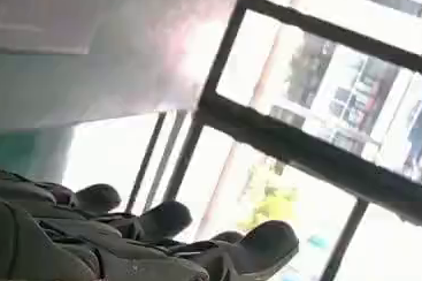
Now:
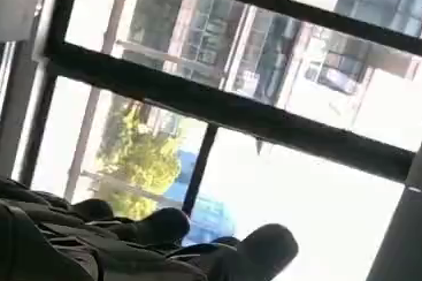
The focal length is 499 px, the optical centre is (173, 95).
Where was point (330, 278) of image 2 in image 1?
out of view
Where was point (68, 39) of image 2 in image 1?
[218, 90]
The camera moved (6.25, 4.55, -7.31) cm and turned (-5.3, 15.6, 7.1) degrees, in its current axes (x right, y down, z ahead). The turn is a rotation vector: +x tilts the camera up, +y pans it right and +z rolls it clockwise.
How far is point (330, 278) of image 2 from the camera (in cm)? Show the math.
Match in image 1: out of view, so can't triangulate
Depth ≈ 259.7 cm
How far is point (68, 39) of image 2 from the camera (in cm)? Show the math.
Match in image 1: (218, 90)
Lens distortion: small
With the camera's turn undone = (218, 90) rotated by (5.3, -15.6, -7.1) degrees = (77, 46)
Shift in x = 77 − 68 = 9 px, too small to triangulate
Depth ≈ 263.7 cm
